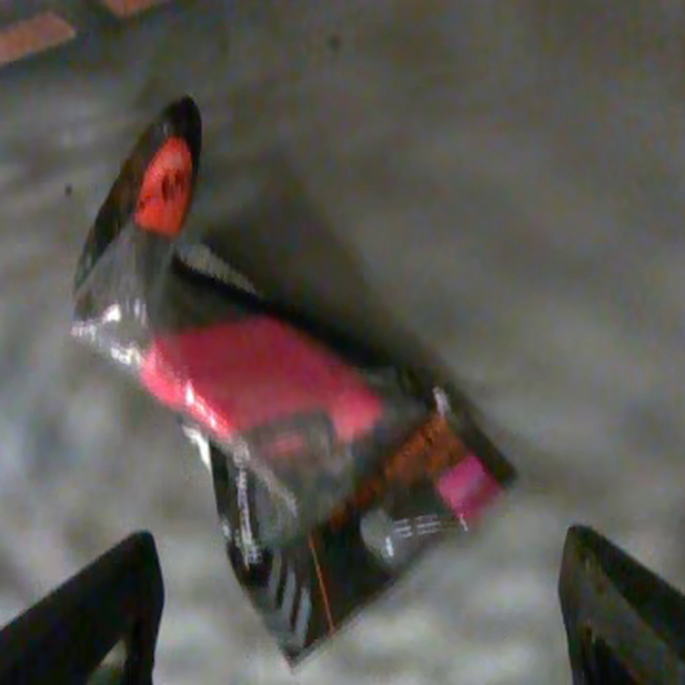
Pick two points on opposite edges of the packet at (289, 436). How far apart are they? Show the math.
Actual size ≈ 11.8 cm
Edges: (97, 216), (405, 569)
Apparent size = √((405 - 97)² + (569 - 216)²) = 468 px
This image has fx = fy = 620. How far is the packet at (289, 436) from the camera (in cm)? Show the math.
Depth = focal length · actual size / apparent size = 620 · 11.8 / 468 = 15.6 cm
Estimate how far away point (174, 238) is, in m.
0.13
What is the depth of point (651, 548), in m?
0.19
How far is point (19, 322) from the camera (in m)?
0.17
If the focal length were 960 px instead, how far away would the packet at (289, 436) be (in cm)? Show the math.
Depth = focal length · actual size / apparent size = 960 · 11.8 / 468 = 24.2 cm
